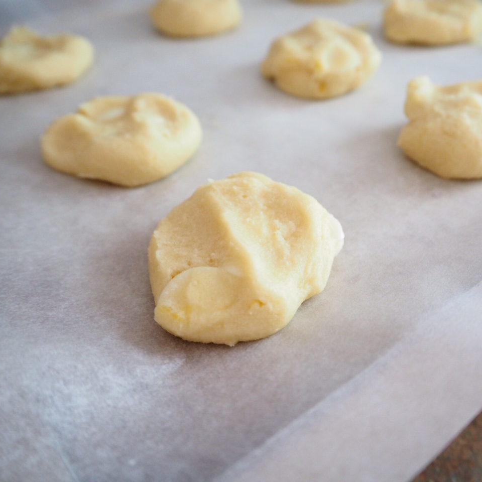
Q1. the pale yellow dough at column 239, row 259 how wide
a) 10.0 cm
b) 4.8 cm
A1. b)

